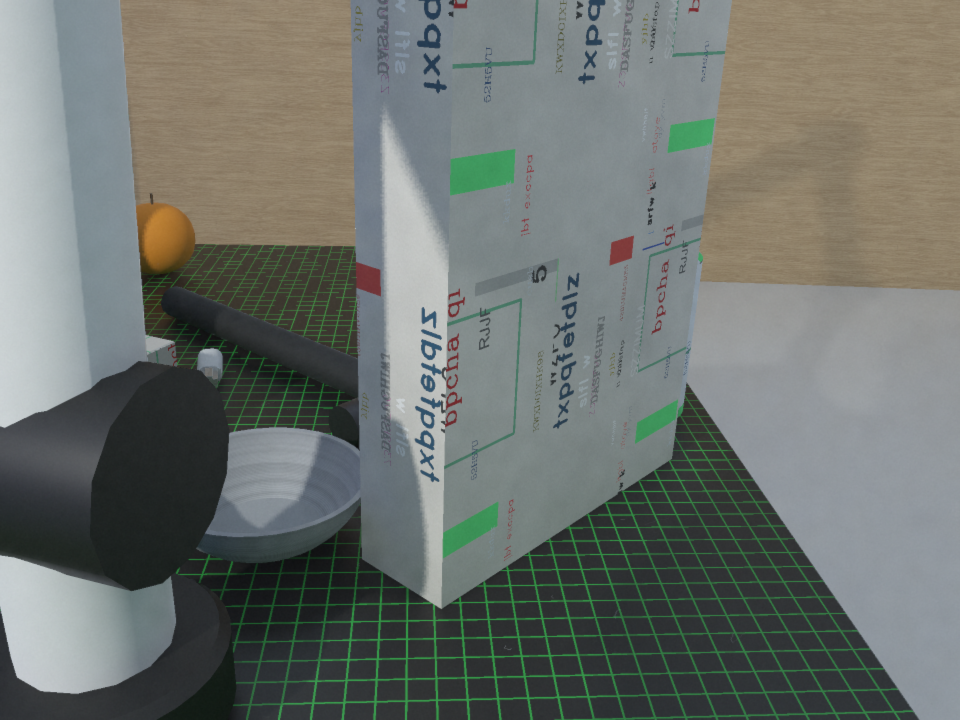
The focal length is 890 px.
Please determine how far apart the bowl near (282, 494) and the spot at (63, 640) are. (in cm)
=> 18.9
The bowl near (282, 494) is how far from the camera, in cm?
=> 47.8
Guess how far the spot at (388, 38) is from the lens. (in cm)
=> 33.0
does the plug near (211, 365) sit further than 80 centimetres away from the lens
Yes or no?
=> No.
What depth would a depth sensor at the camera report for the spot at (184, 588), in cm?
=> 35.4
